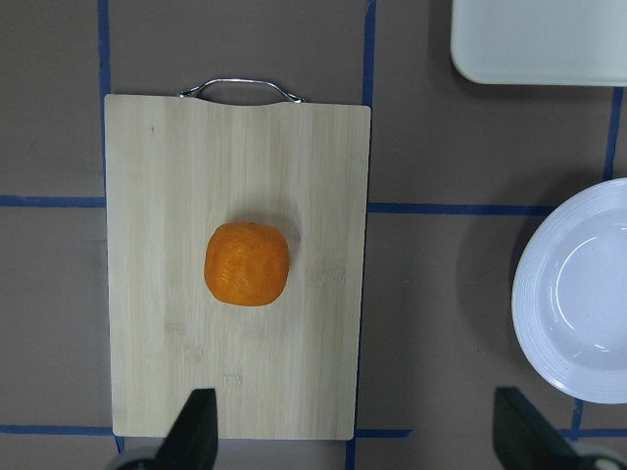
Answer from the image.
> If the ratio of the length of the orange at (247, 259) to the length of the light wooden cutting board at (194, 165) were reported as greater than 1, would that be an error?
Yes
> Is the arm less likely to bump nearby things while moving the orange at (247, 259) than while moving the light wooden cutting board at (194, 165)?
Yes
